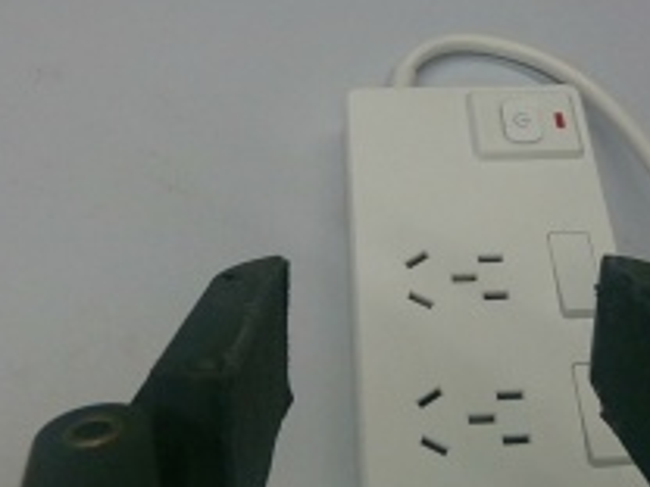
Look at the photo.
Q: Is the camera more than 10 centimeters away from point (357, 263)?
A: yes
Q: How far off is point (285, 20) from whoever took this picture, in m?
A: 0.291 meters
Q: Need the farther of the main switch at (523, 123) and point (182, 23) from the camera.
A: point (182, 23)
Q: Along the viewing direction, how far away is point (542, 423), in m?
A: 0.185 meters
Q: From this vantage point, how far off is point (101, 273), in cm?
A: 23.8 centimeters
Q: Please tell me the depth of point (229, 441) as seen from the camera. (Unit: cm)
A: 7.2 centimeters
